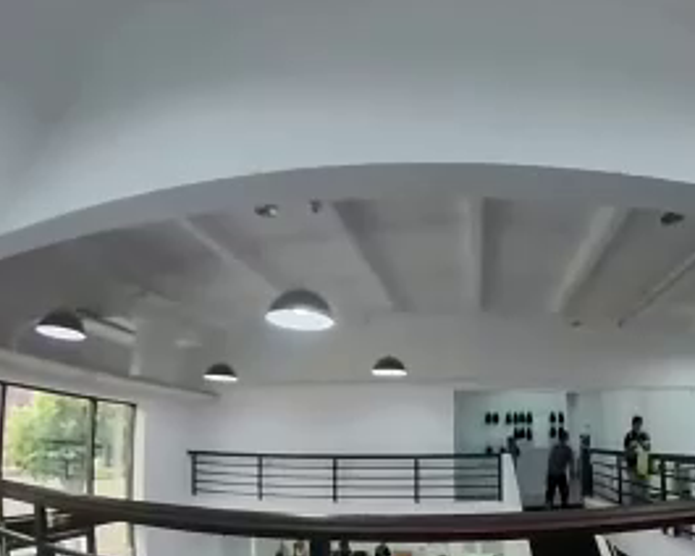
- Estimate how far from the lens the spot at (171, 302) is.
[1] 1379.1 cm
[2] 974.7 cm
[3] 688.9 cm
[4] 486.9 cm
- 3
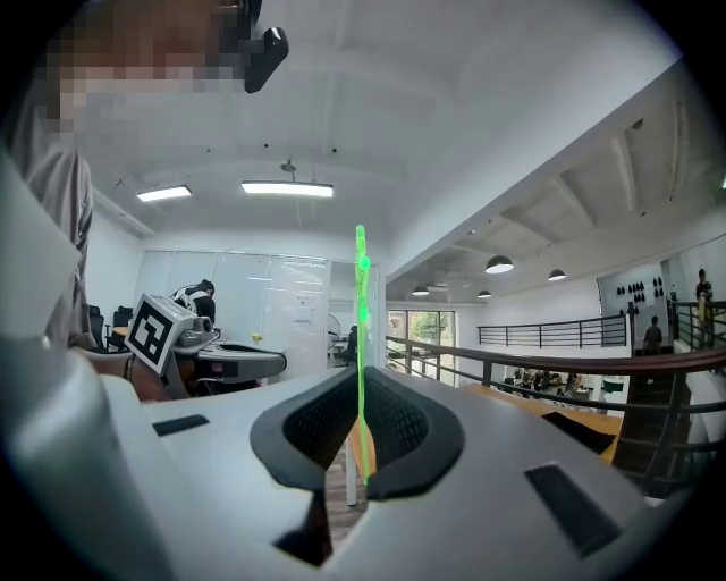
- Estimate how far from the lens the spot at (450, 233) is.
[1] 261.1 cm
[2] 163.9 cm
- 2
